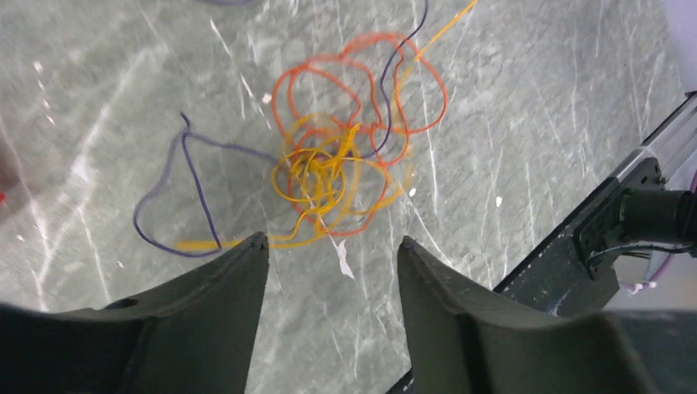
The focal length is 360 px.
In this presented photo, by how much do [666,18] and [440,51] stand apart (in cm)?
43.4

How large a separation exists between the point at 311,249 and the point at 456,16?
0.834ft

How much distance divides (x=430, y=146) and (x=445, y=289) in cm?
24.4

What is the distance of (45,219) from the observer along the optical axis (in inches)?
7.78

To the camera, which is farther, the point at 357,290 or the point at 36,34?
the point at 357,290

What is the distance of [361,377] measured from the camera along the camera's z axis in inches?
11.34

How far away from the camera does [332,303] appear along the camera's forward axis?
0.907ft

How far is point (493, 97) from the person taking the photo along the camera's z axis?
351mm

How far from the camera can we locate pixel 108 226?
21.1 centimetres

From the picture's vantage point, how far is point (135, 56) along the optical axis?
0.708ft

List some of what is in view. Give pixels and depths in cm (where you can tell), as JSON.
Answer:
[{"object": "dark purple strand", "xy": [196, 176]}, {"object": "tight yellow knot", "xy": [316, 176], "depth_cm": 26.9}]

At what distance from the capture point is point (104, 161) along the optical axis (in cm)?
21.0

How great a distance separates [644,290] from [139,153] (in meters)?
0.61

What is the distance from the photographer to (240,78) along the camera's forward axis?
0.24 meters

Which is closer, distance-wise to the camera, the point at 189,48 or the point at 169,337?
the point at 169,337

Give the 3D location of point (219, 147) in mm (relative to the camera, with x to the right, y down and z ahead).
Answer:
(-86, -35, 238)

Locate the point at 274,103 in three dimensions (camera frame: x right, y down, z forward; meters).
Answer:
(-0.053, -0.069, 0.254)
